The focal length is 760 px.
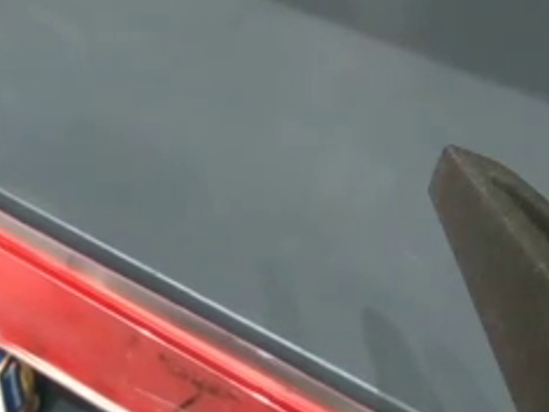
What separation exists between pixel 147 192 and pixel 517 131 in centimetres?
14.4

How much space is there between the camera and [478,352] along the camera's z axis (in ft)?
0.83

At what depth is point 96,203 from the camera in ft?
0.82

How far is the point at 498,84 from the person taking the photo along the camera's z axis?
327 millimetres

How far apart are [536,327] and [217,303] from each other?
0.473 feet

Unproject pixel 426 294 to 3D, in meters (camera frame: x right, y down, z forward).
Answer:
(0.046, 0.028, 0.260)

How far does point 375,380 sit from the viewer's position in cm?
23.8

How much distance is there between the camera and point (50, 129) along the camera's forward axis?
0.26 metres

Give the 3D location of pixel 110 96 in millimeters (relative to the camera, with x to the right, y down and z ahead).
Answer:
(-61, -41, 279)

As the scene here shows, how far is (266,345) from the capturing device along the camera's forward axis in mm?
240

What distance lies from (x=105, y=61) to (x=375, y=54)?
109mm

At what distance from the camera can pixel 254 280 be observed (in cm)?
24.9

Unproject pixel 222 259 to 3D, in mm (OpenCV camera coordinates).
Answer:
(-18, 17, 250)

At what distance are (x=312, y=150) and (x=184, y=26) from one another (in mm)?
76

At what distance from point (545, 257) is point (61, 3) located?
0.807ft

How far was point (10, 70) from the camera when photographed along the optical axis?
275 millimetres

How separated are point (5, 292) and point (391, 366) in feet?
0.42

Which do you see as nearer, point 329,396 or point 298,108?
point 329,396

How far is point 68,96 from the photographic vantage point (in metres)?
0.28
